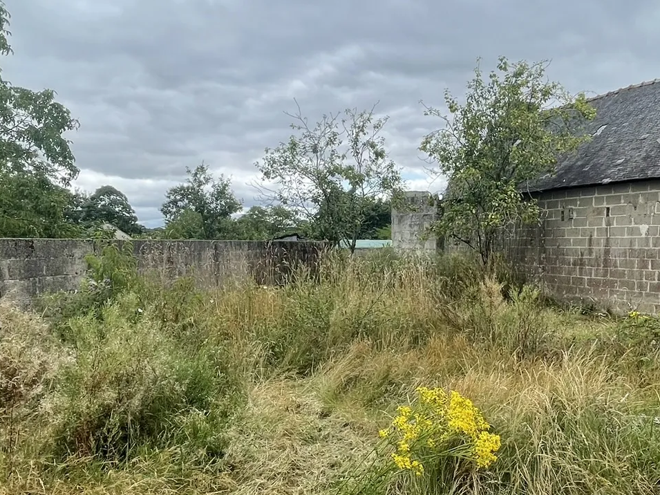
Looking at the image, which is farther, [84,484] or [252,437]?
[252,437]

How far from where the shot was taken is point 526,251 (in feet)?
31.8

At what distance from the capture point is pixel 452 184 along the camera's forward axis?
9041 millimetres

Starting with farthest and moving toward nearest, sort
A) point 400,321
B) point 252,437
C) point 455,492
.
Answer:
point 400,321 → point 252,437 → point 455,492

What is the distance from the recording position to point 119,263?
5399 millimetres

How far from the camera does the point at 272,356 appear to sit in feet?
15.4

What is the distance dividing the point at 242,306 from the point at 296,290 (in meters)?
0.63

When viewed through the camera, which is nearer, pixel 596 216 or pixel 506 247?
pixel 596 216

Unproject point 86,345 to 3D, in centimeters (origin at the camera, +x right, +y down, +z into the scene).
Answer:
(-155, 68, 323)

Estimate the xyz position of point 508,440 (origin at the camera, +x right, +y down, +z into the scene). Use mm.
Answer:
(947, 1024, 2260)

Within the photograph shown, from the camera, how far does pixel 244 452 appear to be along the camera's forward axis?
2724mm

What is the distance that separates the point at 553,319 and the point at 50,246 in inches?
204

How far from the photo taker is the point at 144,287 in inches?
207

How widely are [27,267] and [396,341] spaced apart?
11.3ft

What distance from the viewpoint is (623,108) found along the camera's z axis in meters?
9.94

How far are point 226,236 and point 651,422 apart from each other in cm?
2424

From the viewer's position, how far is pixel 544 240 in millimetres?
9265

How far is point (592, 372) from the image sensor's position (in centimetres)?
290

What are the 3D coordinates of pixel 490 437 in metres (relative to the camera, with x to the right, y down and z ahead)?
(0.63, 0.75, 1.69)

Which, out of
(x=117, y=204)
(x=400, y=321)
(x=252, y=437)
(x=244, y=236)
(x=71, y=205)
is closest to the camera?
(x=252, y=437)

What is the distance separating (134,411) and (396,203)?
9.80m

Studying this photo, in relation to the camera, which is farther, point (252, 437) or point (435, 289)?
point (435, 289)

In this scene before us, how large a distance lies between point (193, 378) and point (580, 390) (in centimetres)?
246
